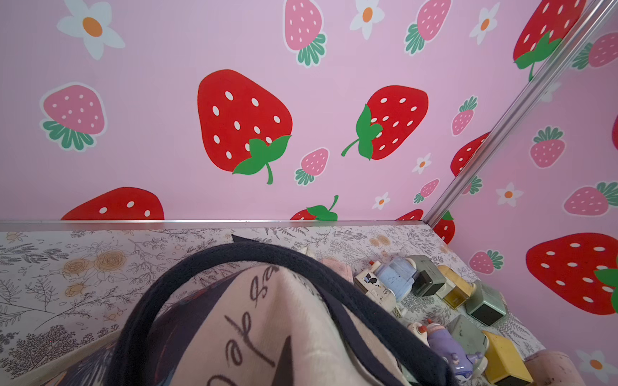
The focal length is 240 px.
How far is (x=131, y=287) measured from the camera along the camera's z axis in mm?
341

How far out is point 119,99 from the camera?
1.112 feet

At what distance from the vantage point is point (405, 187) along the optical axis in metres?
0.700

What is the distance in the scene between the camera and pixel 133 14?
0.989ft

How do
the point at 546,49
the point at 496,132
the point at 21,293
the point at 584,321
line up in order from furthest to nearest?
the point at 496,132, the point at 546,49, the point at 584,321, the point at 21,293

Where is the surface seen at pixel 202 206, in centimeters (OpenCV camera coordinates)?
(-21.8, 2.7, 48.1)

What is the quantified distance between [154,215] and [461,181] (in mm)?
833

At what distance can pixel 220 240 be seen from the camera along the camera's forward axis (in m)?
0.466

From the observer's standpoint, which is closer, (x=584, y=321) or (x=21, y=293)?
(x=21, y=293)

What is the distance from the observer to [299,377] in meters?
0.062

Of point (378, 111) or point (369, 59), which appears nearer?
point (369, 59)

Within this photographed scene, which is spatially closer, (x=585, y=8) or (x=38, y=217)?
(x=38, y=217)

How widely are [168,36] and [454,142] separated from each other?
2.221ft

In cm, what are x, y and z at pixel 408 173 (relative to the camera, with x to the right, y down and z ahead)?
(27.1, -4.8, 66.7)

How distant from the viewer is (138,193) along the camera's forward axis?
0.419 m

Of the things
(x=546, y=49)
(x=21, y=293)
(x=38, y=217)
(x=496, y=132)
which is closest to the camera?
(x=21, y=293)

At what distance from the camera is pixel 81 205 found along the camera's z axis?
0.393 m

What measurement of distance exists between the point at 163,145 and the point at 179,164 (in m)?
0.039

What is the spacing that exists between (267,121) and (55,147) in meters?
0.312

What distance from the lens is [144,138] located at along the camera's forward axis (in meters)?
0.377

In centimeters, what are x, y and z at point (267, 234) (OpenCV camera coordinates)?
(-9.4, 8.8, 52.2)

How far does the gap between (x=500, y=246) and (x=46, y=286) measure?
98.2 centimetres

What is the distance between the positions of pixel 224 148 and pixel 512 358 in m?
0.627
